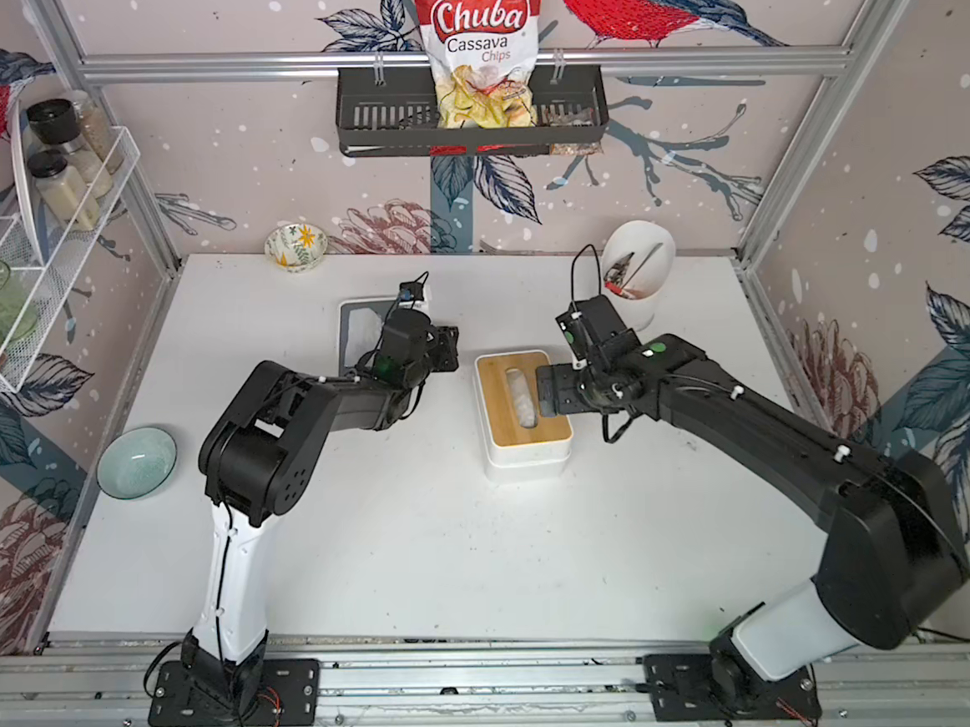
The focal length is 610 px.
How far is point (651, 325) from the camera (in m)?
1.099
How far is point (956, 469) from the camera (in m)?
0.794
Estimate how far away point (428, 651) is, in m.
0.803
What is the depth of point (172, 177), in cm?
111.8
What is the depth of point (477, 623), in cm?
79.9
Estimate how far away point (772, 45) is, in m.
0.964
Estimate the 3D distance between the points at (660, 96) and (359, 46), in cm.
50.7
